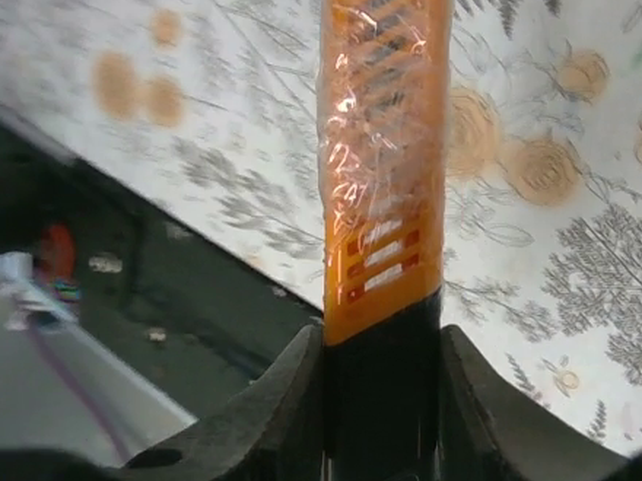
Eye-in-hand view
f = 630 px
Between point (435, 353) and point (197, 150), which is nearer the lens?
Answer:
point (435, 353)
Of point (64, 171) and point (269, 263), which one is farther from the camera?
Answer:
point (64, 171)
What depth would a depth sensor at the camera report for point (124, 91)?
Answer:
0.380 m
